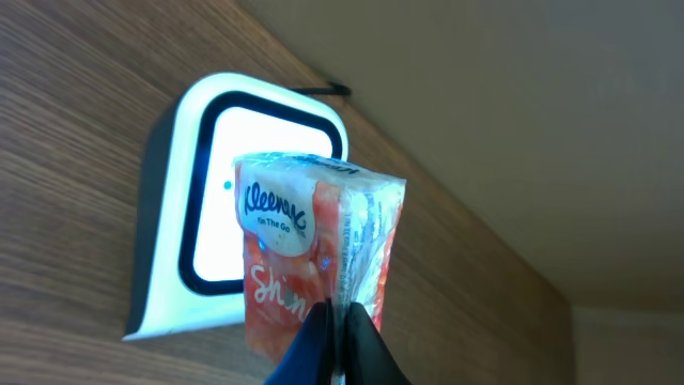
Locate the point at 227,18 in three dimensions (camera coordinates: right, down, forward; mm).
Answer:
(-80, -124, 247)

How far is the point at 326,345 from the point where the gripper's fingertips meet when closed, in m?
0.025

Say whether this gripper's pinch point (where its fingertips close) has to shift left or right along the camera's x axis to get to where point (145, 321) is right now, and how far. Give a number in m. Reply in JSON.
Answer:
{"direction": "left", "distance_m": 0.074}

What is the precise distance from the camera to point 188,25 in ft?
0.744

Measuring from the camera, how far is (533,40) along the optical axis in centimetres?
22.5

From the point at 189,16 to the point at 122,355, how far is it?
0.206m

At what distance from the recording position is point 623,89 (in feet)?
0.783

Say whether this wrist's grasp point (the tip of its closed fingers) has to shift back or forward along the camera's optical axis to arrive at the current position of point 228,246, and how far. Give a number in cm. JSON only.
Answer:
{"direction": "forward", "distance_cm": 5.1}

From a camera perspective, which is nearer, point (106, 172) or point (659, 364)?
point (106, 172)

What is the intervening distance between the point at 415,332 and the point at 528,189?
193 mm

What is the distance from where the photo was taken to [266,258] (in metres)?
0.110

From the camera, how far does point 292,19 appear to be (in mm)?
259

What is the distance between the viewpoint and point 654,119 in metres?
0.254

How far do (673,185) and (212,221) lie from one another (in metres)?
0.391

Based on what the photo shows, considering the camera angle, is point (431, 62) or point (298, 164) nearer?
point (298, 164)

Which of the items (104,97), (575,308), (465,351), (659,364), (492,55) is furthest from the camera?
(575,308)

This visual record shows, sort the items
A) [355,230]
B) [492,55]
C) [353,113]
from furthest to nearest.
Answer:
[353,113], [492,55], [355,230]

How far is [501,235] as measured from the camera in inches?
18.85

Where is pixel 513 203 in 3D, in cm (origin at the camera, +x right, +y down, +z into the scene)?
(20.3, 1.4, 40.1)

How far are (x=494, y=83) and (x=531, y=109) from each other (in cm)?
4.1

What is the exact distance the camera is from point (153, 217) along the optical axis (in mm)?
139

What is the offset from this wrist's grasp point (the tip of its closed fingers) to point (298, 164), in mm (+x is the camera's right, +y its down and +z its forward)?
(-12, -43, 12)

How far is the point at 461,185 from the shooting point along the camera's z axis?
0.398 m

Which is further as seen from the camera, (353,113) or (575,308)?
(575,308)

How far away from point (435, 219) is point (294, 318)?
311mm

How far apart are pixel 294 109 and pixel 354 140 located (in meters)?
0.159

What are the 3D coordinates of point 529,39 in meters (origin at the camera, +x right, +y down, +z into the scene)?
(0.125, -0.100, 0.225)
